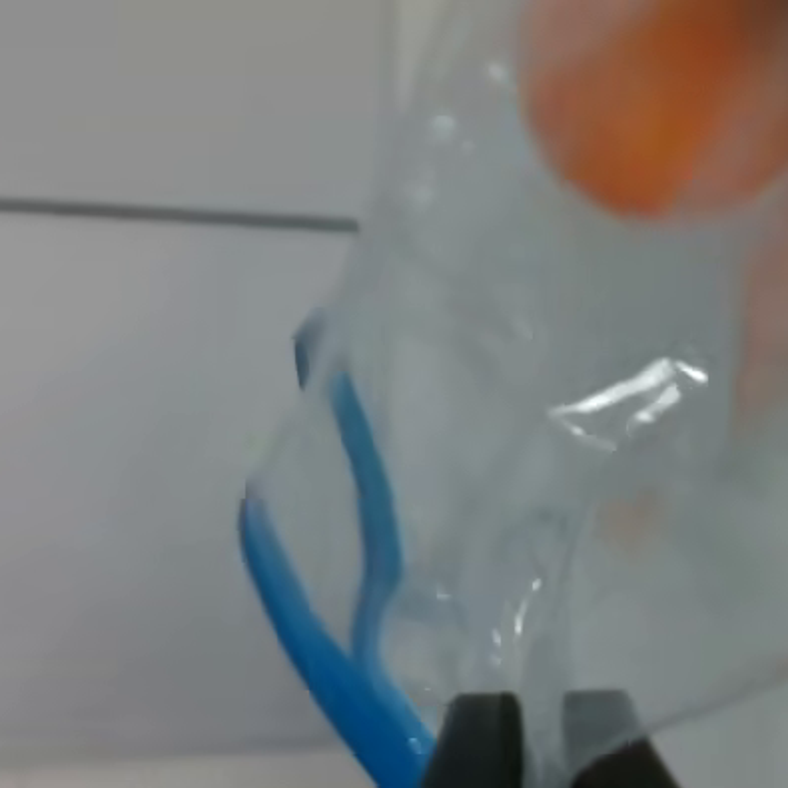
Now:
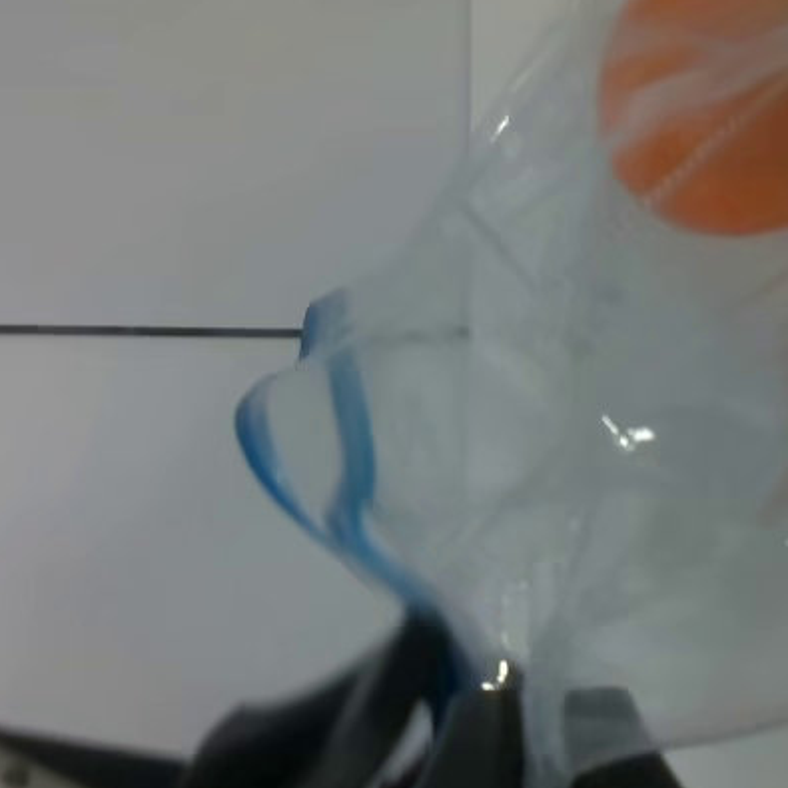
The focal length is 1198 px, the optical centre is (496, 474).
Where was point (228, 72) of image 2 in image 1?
out of view
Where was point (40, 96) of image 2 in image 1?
out of view
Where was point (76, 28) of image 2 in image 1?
out of view
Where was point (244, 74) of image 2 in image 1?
out of view
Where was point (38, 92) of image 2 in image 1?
out of view
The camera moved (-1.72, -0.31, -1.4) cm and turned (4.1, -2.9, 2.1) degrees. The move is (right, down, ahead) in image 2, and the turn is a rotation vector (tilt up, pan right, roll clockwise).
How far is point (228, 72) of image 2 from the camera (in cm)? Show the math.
Same point in image 1: out of view, so can't triangulate
Depth ≈ 52.5 cm
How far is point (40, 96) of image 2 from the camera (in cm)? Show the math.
Same point in image 1: out of view, so can't triangulate
Depth ≈ 52.6 cm
